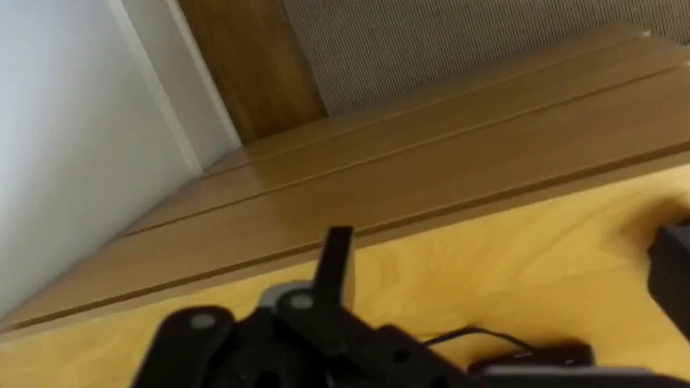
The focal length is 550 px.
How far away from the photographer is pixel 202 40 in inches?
49.06

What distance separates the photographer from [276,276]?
463 millimetres

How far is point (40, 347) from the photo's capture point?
56.0cm

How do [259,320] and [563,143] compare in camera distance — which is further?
[563,143]

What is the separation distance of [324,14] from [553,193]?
2.882 feet

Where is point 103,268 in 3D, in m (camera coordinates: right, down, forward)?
(-0.294, 0.091, 0.707)

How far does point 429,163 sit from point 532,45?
0.639 meters

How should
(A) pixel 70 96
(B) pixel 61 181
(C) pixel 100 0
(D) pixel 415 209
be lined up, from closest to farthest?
1. (D) pixel 415 209
2. (B) pixel 61 181
3. (A) pixel 70 96
4. (C) pixel 100 0

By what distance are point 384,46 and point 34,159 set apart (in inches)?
26.74

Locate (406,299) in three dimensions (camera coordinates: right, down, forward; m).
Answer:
(0.051, 0.085, 0.444)

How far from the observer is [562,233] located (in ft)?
1.290

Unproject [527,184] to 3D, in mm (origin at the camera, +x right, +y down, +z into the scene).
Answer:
(150, -8, 439)

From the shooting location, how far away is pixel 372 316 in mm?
457

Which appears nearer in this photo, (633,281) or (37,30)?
(633,281)

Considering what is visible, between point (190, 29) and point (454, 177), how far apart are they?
91.7 centimetres

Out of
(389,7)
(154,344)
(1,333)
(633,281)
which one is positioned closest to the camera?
(154,344)

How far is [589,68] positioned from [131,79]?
78.0 cm

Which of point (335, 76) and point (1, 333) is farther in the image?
point (335, 76)

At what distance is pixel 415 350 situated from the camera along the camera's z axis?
0.302 feet

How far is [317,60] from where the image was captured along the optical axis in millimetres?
1204

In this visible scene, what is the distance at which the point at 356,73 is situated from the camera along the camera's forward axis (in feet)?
3.917

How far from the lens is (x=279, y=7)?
118.0 centimetres

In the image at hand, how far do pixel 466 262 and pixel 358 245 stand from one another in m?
0.088
